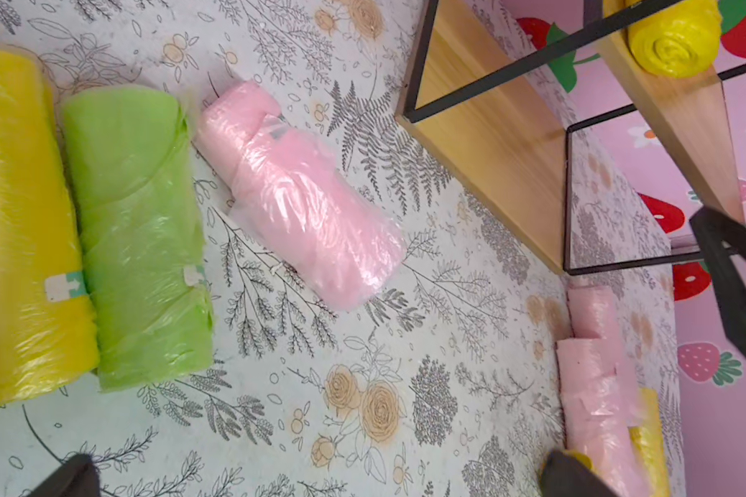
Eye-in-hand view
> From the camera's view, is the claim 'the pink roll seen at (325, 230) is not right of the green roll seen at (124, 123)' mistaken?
yes
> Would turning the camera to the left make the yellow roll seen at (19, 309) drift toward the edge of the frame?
no
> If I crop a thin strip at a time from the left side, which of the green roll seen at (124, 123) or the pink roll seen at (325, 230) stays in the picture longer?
the pink roll
